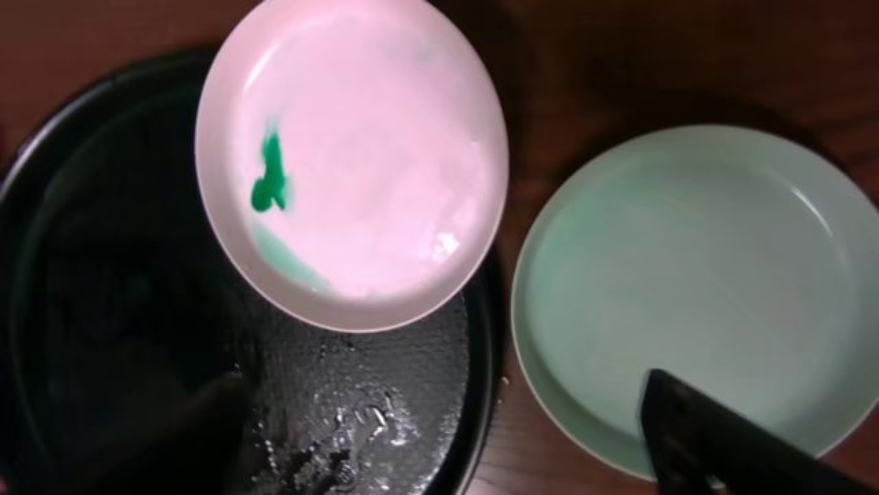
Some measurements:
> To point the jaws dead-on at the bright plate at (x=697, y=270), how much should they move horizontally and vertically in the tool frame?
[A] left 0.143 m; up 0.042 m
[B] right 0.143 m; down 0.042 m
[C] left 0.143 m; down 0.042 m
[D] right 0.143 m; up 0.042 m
B
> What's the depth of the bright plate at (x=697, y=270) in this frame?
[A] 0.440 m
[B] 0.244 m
B
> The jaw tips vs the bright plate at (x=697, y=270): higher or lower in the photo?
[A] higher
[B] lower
B
